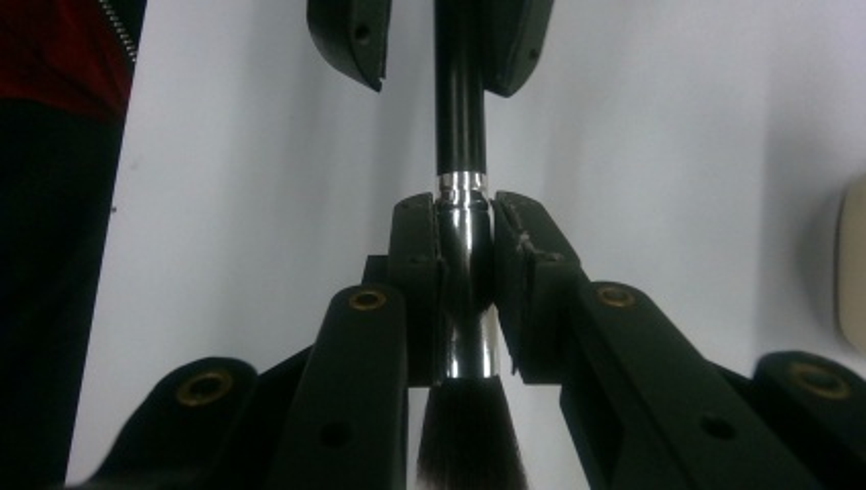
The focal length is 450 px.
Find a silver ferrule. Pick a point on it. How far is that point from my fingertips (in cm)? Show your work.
Where the fingertips would meet: at (467, 270), depth ≈ 11.2 cm
Silver ferrule: at (466, 313), depth ≈ 9.1 cm
Ahead = object depth - fingertip depth = 9.1 - 11.2 = -2.1 cm
Right of the fingertips ≈ -0.2 cm
Down from the fingertips ≈ 0.8 cm
Straight-line distance = √(ahead² + right² + down²) = √((-2.1)² + (-0.2)² + 0.8²) = 2.3 cm
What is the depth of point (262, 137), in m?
0.183
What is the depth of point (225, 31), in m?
0.187
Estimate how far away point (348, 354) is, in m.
0.061
